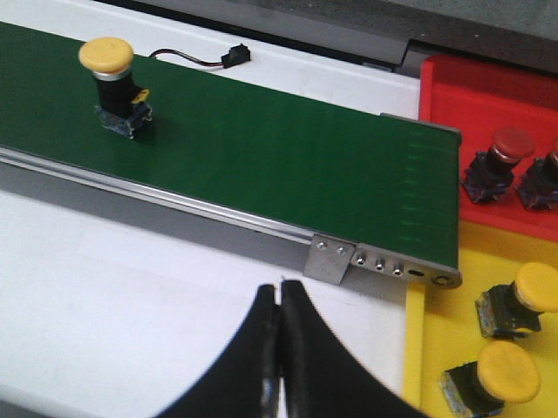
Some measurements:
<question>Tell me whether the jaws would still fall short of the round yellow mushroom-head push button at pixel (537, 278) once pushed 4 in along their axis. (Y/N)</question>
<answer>Y</answer>
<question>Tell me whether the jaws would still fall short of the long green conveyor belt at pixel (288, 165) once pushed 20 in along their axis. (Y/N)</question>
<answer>N</answer>
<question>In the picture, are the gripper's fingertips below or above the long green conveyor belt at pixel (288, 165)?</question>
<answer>below</answer>
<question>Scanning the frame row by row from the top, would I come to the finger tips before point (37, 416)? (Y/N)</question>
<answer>Y</answer>
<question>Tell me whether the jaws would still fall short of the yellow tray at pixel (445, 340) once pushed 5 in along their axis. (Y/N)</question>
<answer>Y</answer>
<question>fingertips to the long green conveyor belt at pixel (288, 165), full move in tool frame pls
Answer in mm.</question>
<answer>9 mm to the right, 31 mm down, 256 mm forward</answer>
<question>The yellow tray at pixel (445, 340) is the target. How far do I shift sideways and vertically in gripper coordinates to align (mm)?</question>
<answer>138 mm to the right, 164 mm down</answer>
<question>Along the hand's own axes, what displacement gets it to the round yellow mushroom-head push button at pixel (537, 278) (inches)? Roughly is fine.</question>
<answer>7 in to the right, 4 in down, 7 in forward</answer>
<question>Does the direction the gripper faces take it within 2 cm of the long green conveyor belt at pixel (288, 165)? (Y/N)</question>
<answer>N</answer>
